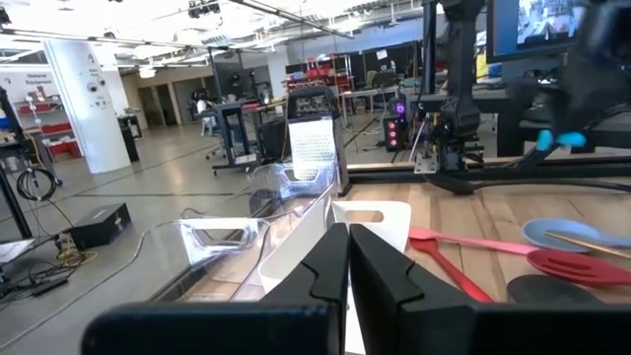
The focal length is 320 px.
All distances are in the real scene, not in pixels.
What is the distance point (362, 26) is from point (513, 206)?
4.614m

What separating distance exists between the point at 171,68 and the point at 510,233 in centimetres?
526.8

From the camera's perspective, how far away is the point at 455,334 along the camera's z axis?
0.039 m

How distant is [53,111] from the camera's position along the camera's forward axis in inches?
167.81

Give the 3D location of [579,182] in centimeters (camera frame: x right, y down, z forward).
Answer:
(35.5, 0.3, 43.0)

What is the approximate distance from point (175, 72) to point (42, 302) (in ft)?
12.307

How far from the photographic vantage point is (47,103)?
13.777 ft

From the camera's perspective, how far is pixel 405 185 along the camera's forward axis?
54.0 centimetres

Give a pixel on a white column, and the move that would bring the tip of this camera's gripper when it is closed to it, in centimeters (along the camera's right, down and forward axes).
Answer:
[90, 94], offset (-280.6, -107.9, 376.5)

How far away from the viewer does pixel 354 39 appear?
455.1 cm

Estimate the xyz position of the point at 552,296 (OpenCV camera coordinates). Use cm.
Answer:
(20.7, 10.2, 27.9)

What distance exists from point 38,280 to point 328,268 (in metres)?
2.794

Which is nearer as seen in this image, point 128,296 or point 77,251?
point 128,296

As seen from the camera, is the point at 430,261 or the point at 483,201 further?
the point at 483,201

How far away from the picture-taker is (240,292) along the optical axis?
1.182 feet

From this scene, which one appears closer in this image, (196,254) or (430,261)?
(430,261)

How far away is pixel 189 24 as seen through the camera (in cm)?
443.1

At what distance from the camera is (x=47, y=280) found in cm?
205.6
